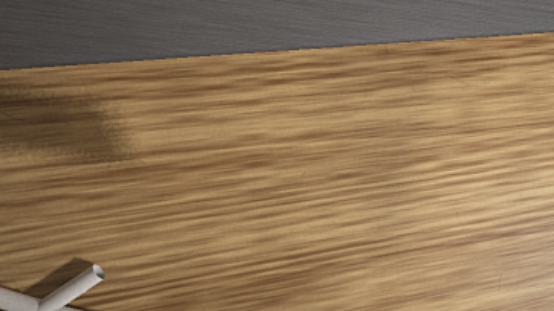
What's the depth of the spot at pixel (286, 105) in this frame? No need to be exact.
~17 cm
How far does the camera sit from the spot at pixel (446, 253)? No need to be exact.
~17 cm
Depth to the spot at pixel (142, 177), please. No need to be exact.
~16 cm
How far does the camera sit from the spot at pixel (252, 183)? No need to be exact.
~17 cm
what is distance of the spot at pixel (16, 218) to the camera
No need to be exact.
~16 cm
